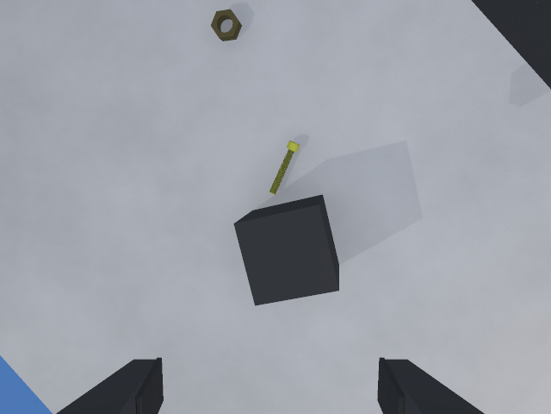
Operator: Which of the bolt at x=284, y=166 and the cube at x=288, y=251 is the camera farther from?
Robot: The bolt.
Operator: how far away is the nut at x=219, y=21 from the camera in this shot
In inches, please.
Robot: 9.9 in.
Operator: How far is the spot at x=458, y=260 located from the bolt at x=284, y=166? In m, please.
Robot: 0.127 m.
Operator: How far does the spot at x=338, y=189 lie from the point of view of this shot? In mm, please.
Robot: 261 mm.
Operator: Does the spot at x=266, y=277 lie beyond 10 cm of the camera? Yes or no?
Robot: Yes.
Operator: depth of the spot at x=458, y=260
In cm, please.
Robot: 25.5 cm.
